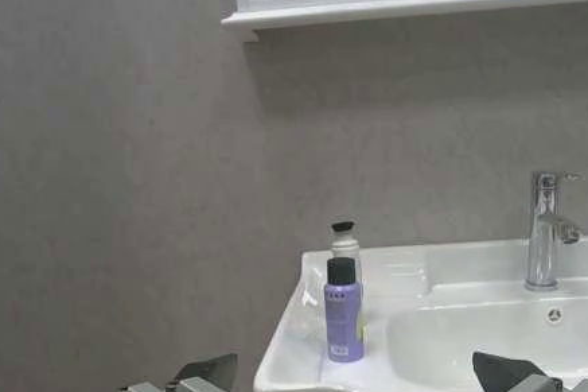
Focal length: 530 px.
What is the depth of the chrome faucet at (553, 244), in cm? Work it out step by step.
Actual size ≈ 18.4 cm
Opposite edges: (550, 288), (558, 173)
Size in the image = √((558 - 550)² + (288 - 173)²) = 115 px
Distance = focal length · actual size / size in the image = 530 · 18.4 / 115 = 84.8 cm
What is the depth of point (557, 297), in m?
0.812
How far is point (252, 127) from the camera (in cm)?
89.6
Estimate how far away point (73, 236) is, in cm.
95.8
